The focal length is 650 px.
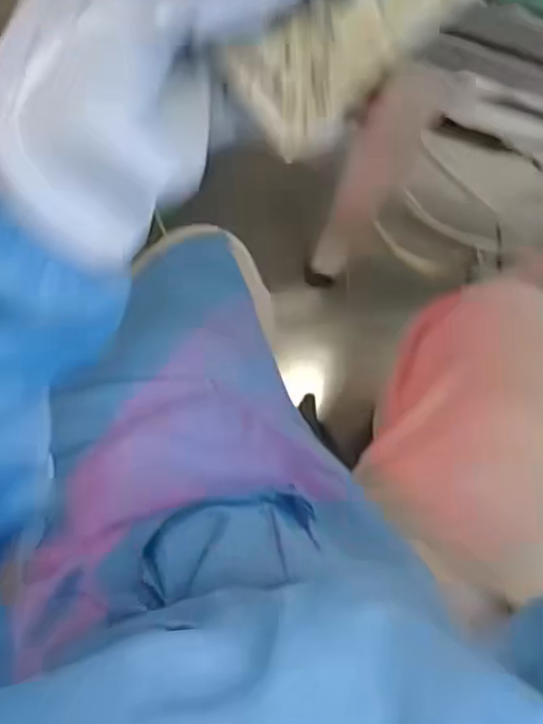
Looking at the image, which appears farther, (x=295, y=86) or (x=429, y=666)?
(x=429, y=666)

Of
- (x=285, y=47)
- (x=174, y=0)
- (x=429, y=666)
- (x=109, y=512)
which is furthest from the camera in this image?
(x=109, y=512)

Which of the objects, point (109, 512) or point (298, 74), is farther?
point (109, 512)

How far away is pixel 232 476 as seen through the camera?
0.495 metres

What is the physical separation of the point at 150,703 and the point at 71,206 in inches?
5.95

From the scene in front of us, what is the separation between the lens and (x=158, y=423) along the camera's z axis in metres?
0.513

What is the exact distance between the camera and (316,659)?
0.234 meters

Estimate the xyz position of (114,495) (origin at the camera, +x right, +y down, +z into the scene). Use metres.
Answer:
(-0.113, 0.091, 0.486)

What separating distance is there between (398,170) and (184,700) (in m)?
0.871

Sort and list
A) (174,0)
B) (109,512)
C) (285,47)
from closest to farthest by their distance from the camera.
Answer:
(174,0), (285,47), (109,512)

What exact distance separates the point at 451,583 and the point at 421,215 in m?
0.626

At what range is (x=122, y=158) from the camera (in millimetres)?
199

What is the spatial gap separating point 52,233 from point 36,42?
5.7 centimetres

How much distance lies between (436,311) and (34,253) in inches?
18.98

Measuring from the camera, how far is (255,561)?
388 mm

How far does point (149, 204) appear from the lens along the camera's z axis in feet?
0.712

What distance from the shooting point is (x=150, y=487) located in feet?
1.614

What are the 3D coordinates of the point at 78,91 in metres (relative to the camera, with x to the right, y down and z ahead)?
(-0.056, -0.079, 0.181)

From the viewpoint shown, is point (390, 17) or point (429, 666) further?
point (429, 666)

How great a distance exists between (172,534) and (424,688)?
208mm

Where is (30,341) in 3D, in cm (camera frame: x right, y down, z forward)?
(-7.9, -0.8, 21.5)

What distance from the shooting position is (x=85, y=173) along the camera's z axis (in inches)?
7.74

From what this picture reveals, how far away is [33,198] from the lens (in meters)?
0.191
